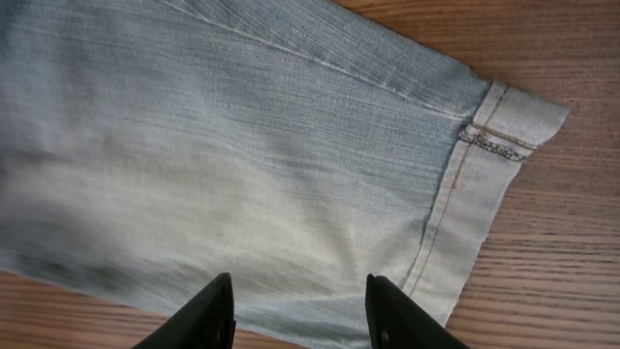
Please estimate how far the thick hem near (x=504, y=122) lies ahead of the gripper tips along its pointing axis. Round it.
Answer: ~9 centimetres.
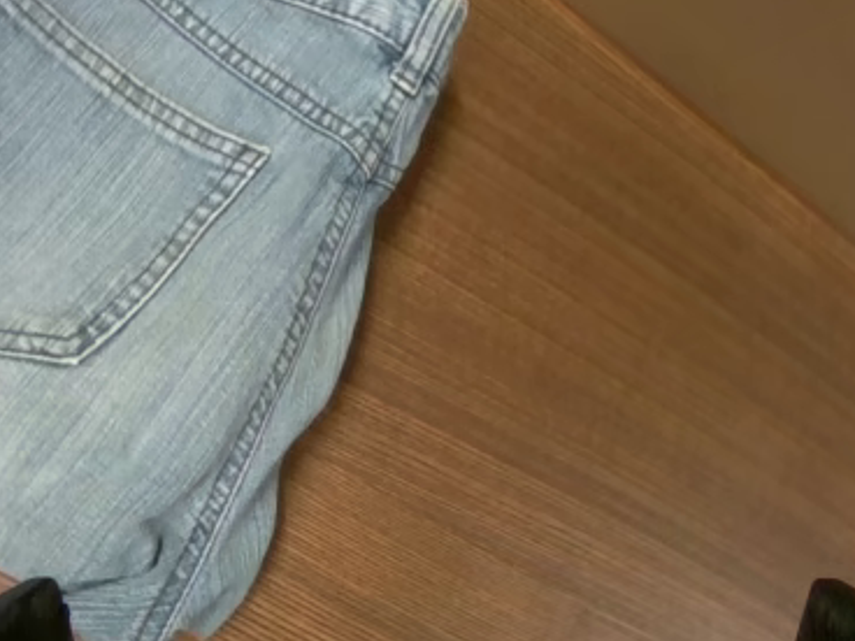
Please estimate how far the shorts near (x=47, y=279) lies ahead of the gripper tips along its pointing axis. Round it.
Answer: ~19 centimetres.
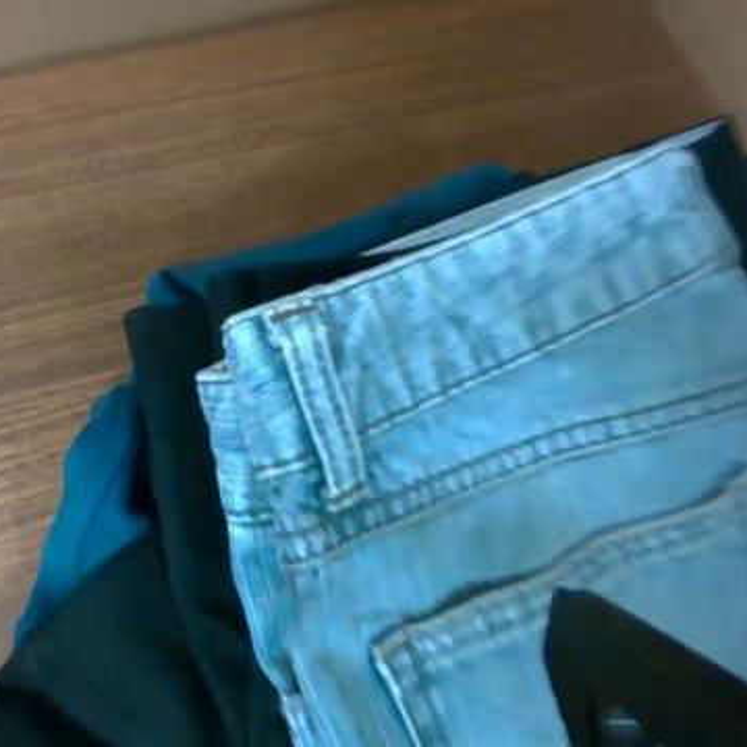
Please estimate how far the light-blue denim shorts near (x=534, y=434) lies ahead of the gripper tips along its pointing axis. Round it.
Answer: ~9 centimetres.
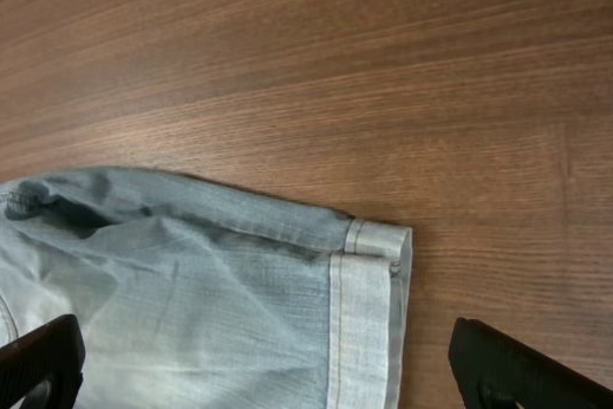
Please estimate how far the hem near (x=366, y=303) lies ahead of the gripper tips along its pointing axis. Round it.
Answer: ~10 centimetres.
